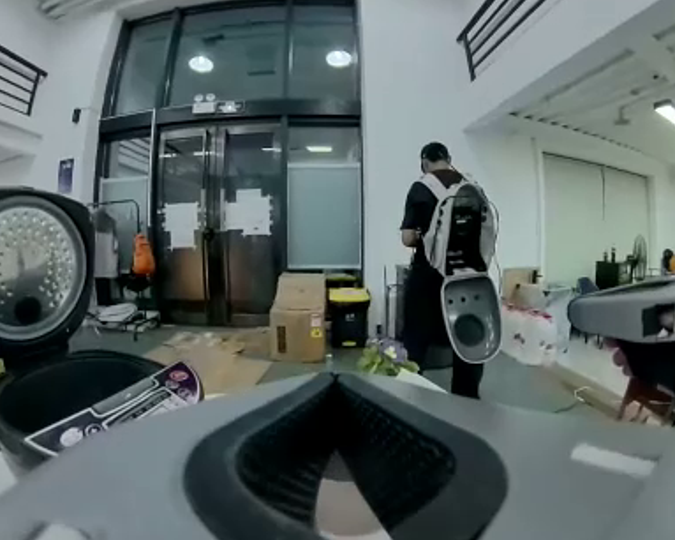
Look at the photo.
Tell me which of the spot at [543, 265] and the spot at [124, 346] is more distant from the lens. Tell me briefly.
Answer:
The spot at [543, 265] is the more distant one.
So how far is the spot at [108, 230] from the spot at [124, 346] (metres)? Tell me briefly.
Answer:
About 1.41 metres, straight-line.
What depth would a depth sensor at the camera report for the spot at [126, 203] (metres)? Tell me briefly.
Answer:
2.68 metres, roughly.
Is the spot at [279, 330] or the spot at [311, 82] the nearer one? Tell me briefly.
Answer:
The spot at [279, 330] is the nearer one.
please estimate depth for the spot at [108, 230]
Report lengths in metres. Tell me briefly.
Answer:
About 2.57 metres from the camera.
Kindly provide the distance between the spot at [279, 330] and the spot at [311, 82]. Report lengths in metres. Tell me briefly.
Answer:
Around 2.97 metres, point to point.
